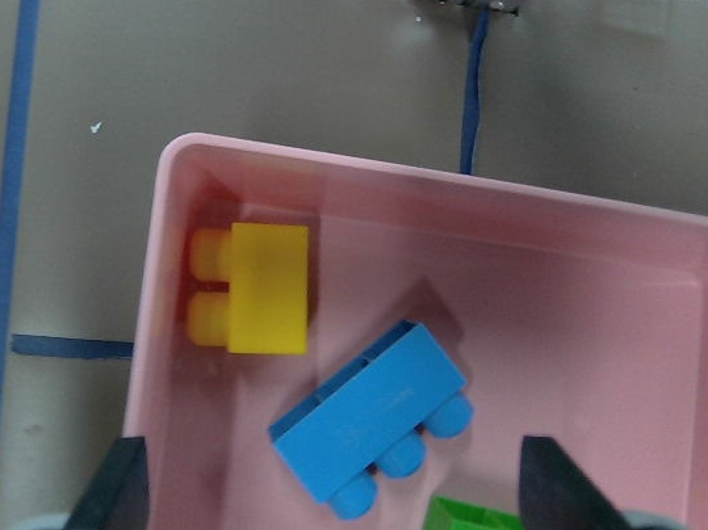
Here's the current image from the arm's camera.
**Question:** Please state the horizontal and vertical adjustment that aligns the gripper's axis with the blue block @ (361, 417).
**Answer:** Right 21 mm / down 50 mm

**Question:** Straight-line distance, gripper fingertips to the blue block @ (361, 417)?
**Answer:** Around 141 mm

